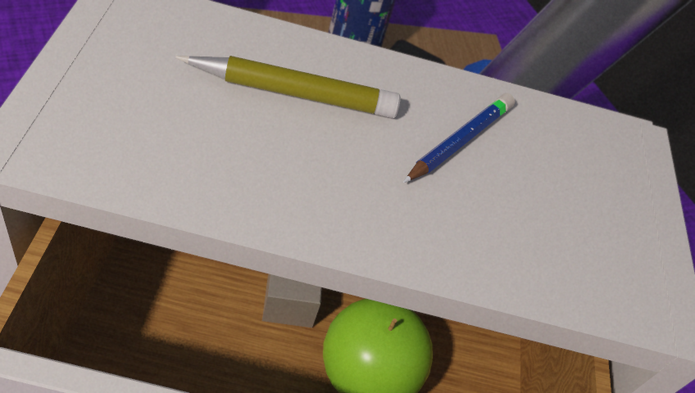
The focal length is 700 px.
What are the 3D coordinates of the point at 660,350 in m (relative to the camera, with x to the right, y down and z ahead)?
(0.147, 0.072, 0.328)

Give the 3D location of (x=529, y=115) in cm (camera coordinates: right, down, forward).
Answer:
(10.8, -4.8, 41.4)

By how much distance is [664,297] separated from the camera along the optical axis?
34.8cm

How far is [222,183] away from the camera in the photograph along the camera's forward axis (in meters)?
0.34

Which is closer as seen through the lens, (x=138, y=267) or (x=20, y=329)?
(x=20, y=329)

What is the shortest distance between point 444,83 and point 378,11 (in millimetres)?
411

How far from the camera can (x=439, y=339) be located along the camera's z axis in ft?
1.55

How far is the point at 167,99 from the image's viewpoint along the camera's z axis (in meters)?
0.36

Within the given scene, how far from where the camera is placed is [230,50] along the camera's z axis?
39.5 cm

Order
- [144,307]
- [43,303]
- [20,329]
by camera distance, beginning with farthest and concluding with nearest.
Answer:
1. [144,307]
2. [43,303]
3. [20,329]

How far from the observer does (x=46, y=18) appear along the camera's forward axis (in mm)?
823

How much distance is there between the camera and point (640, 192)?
39.2cm

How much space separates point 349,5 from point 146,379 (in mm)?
520

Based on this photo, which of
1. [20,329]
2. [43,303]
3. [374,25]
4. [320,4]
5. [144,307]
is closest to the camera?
[20,329]

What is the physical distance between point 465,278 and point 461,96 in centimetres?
12.8

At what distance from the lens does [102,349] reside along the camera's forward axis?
1.377ft

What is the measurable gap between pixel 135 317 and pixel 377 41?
511 mm

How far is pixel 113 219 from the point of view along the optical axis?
0.32m

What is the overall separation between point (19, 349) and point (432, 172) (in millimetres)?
225

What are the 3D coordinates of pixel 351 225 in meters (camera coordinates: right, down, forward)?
(0.002, 0.014, 0.336)

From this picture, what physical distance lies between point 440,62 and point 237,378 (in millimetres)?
593

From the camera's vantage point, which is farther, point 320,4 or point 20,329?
point 320,4

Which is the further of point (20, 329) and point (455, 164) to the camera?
point (455, 164)
